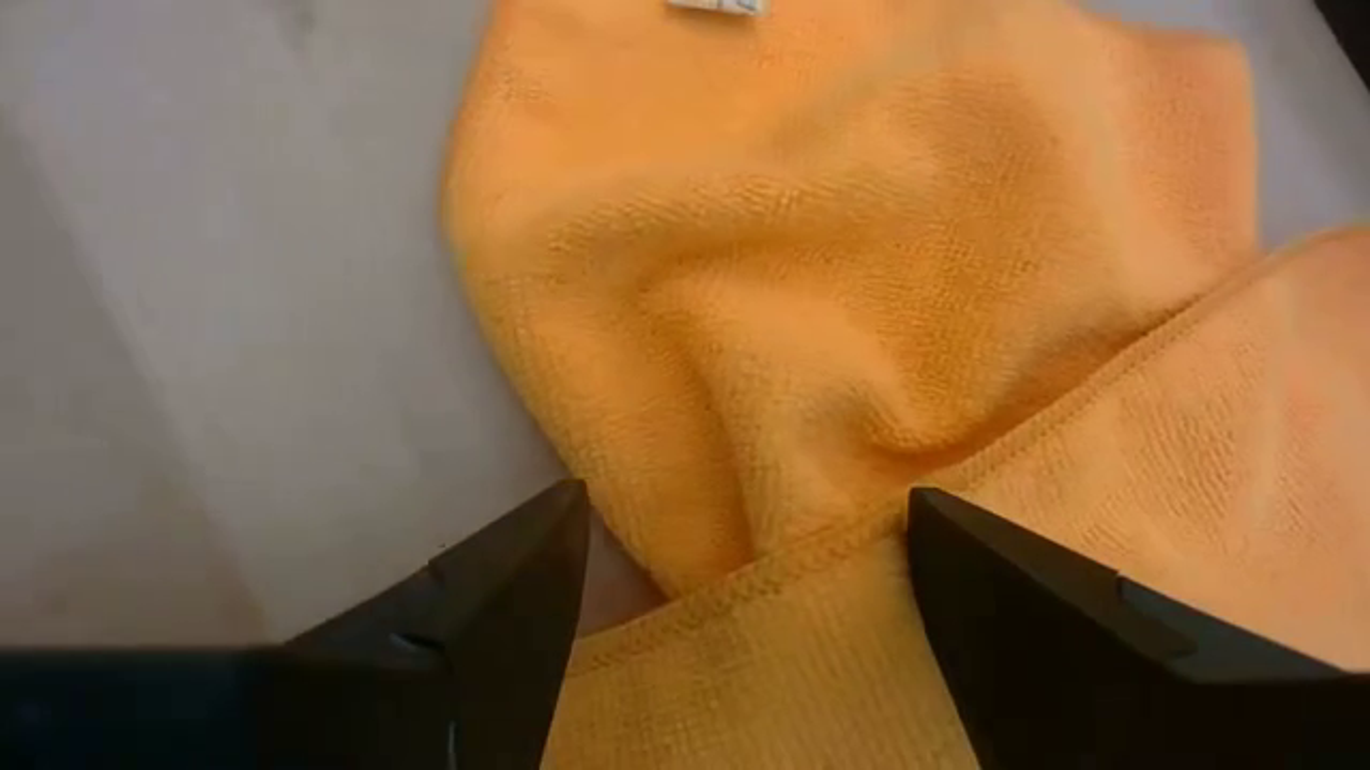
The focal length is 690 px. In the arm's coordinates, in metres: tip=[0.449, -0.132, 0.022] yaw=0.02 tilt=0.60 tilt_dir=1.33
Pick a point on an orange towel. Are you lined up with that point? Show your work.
Orange towel: pixel (728, 514)
Where the gripper would land, going straight down: (740, 507)
Gap right in the image ≈ -0.001 m
Gap up in the image ≈ -0.001 m
Image right, in the arm's axes = (cos(yaw), sin(yaw)) = (cos(0.02), sin(0.02)) = (1.000, 0.020)
Image up, in the arm's axes = (-sin(yaw), cos(yaw)) = (-0.020, 1.000)
Move = gap right · image right + gap up · image up = -0.001 · (1.000, 0.020) + (-0.001) · (-0.020, 1.000) = (-0.001, -0.001) m
Goal = tip + move = (0.449, -0.132) + (-0.001, -0.001) = (0.448, -0.133) m
Distance to move = √((-0.001)² + (-0.001)²) = 0.001 m
Lined up (within 0.02 m)? 0.001 < 0.02, so yes
